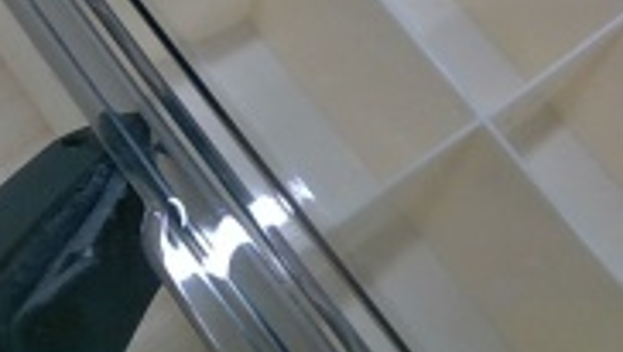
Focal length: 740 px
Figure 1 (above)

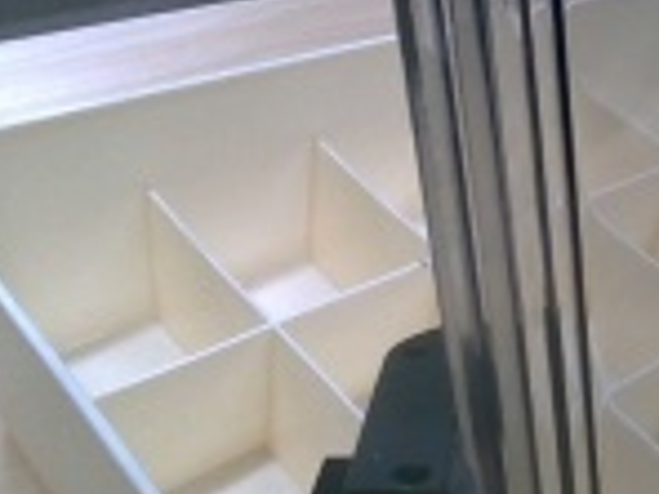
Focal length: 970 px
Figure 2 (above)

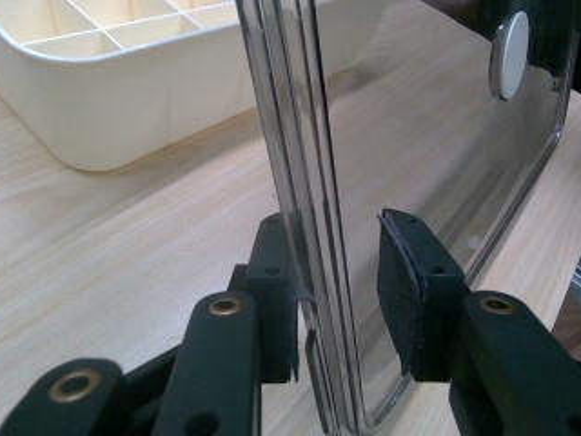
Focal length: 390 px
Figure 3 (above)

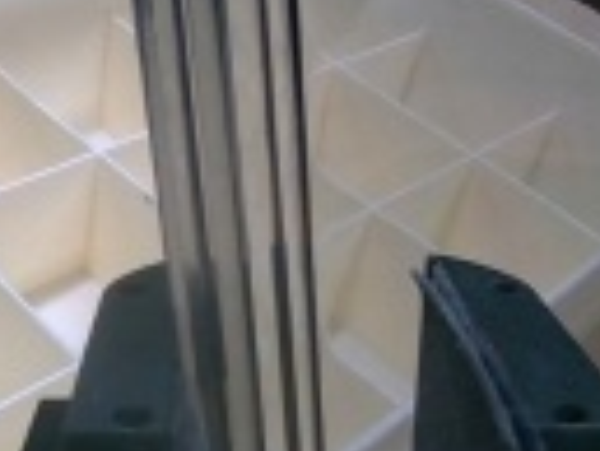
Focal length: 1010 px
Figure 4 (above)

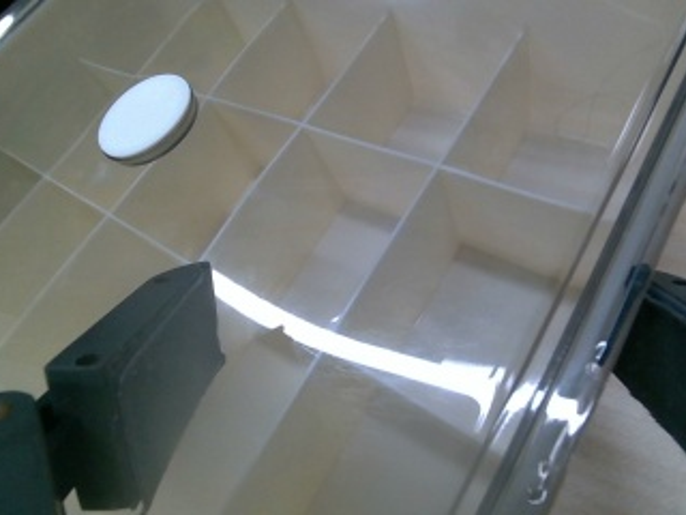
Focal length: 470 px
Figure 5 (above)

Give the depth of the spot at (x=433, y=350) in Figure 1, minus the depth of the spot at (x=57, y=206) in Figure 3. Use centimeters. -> -4.5
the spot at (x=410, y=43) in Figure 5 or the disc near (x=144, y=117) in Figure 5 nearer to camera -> disc near (x=144, y=117) in Figure 5
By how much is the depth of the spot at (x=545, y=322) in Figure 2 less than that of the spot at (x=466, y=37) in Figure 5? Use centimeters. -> 9.5
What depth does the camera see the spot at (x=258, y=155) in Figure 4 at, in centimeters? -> 7.6
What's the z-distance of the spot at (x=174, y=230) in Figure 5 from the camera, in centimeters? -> 20.3
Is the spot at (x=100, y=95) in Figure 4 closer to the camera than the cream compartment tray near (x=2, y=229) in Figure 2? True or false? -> false
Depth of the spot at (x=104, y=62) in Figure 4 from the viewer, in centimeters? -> 36.9
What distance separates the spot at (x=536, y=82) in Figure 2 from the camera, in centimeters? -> 7.2
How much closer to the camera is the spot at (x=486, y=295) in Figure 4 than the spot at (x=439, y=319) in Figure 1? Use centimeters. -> 6.8
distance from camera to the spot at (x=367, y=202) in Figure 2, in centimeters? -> 29.6
